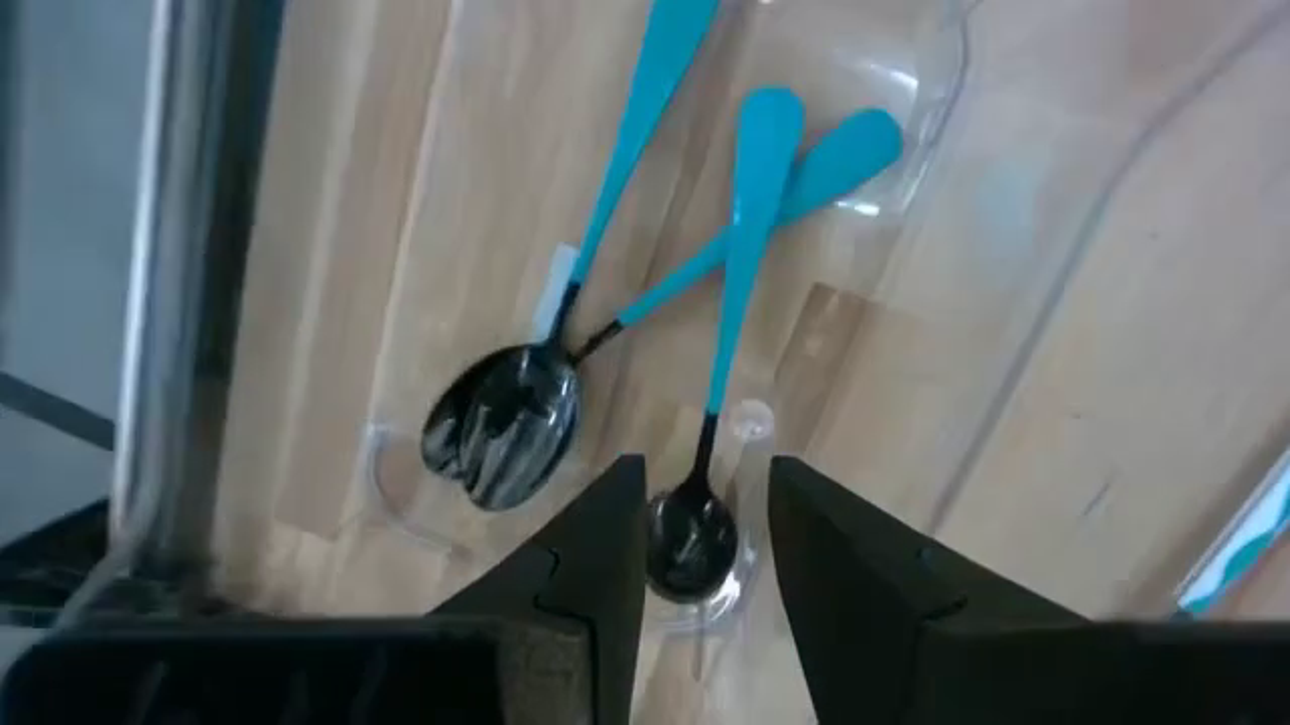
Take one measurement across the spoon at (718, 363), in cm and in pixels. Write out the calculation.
Real size ≈ 16.3 cm
Endpoints: (682, 600), (760, 90)
Size in pixels = √((760 - 682)² + (600 - 90)²) = 516 px
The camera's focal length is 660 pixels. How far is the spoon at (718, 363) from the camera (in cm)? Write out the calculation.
Distance = focal length · real size / size in pixels = 660 · 16.3 / 516 = 20.8 cm
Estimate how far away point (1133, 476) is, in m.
0.201
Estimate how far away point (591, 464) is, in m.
0.226
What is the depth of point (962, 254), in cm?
19.2
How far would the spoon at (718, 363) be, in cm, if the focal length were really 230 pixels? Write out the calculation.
Distance = focal length · real size / size in pixels = 230 · 16.3 / 516 = 7.3 cm
